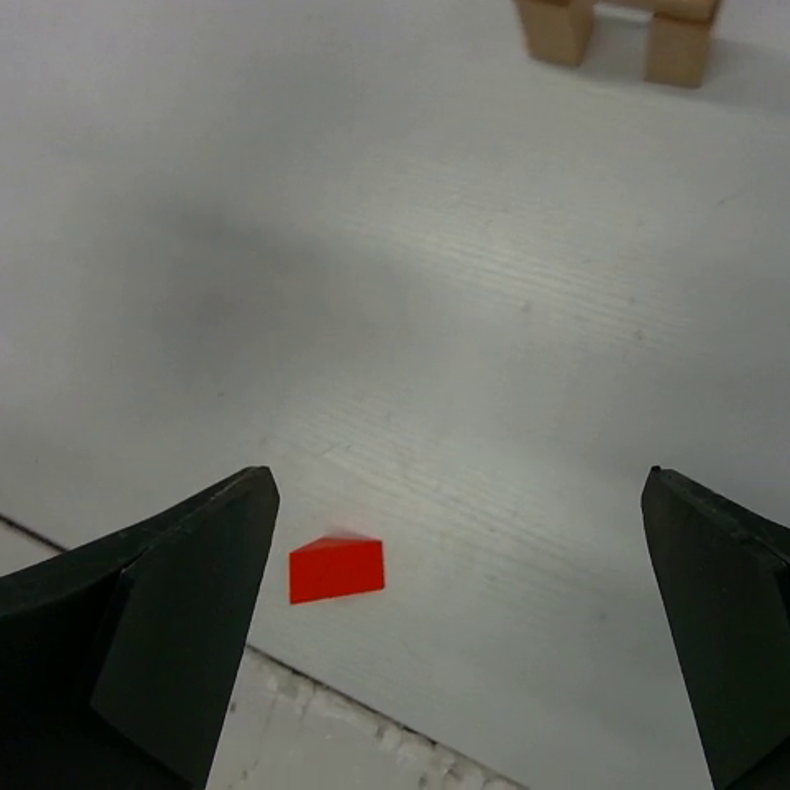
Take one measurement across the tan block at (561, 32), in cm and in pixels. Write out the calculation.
Actual size ~ 2.8 cm
Opposite edges: (525, 32), (590, 32)
Apparent size = 590 - 525 = 65 px
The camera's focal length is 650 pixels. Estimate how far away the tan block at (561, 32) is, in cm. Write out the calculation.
Distance from the camera = focal length * actual size / apparent size = 650 * 2.8 / 65 = 28.0 cm
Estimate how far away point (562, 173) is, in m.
0.302
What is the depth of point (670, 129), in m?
0.290
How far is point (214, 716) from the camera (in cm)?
11.5
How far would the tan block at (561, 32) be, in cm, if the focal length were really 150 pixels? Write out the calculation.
Distance from the camera = focal length * actual size / apparent size = 150 * 2.8 / 65 = 6.5 cm
